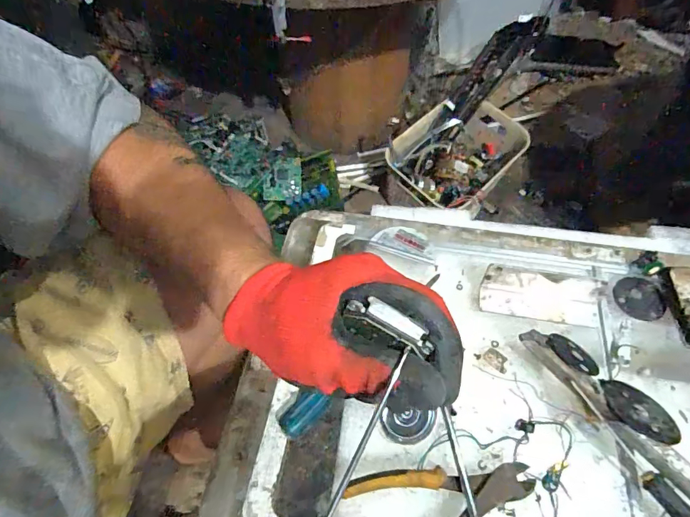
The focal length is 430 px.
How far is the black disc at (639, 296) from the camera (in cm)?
50.8
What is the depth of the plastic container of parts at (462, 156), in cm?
92.2
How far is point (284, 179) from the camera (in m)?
0.940
